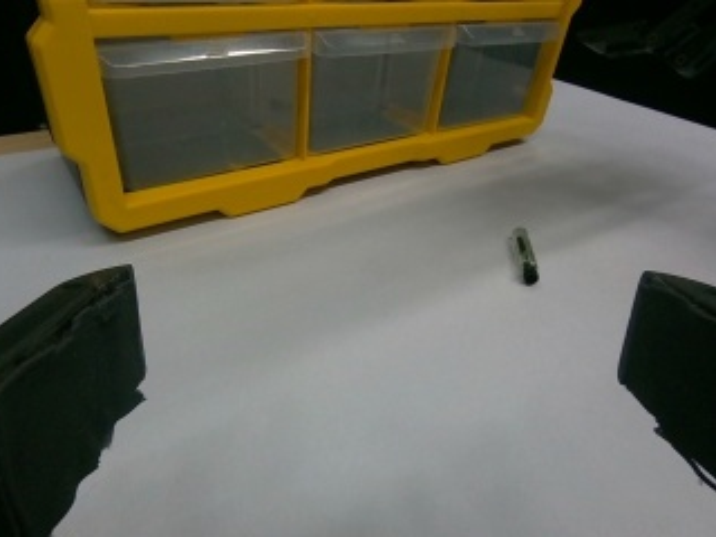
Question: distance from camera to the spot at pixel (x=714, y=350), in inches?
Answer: 2.9 in

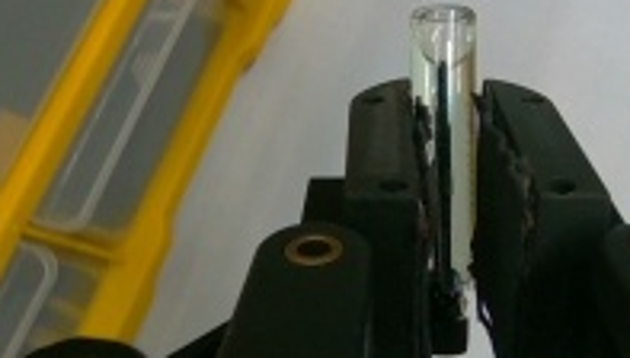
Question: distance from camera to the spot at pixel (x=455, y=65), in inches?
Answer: 3.4 in

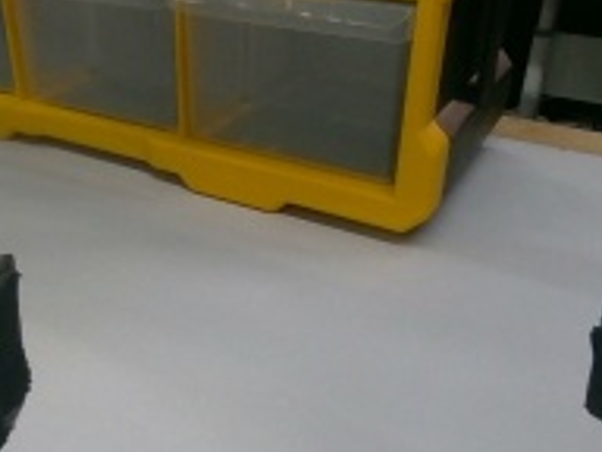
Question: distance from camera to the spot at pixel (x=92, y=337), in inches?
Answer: 10.0 in

